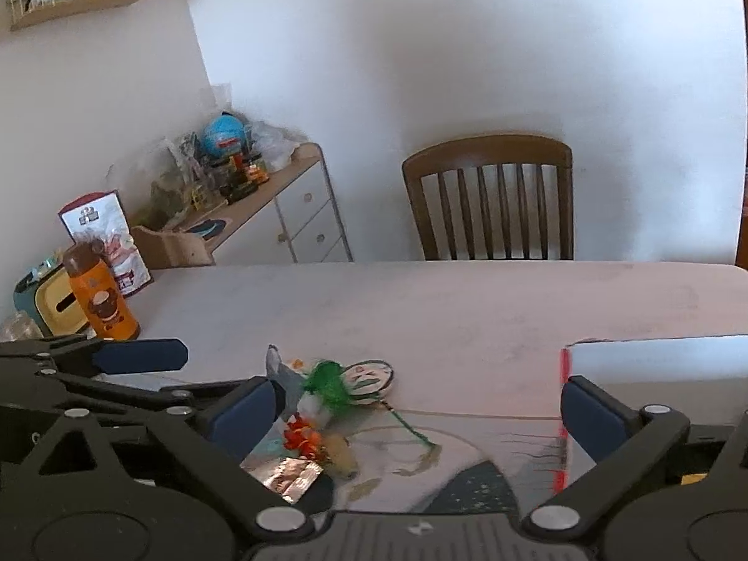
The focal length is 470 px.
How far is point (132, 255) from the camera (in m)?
0.85
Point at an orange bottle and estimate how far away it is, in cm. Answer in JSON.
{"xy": [101, 300], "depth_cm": 64.8}
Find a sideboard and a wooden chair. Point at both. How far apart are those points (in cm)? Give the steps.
Sideboard: pixel (274, 203), depth ≈ 116.2 cm
Wooden chair: pixel (489, 205), depth ≈ 127.7 cm
Gap in the image plane ≈ 56.7 cm
Depth gap = 127.7 - 116.2 = 11.5 cm
Total distance = √(gap in the image plane² + depth gap²) = √(56.7² + 11.5²) = 57.9 cm
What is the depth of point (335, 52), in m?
1.24
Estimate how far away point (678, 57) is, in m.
1.00
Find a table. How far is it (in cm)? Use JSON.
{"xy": [485, 302], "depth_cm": 61.5}
